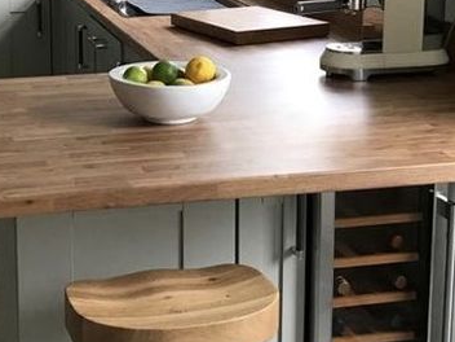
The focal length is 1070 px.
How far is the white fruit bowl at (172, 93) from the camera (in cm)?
221.9
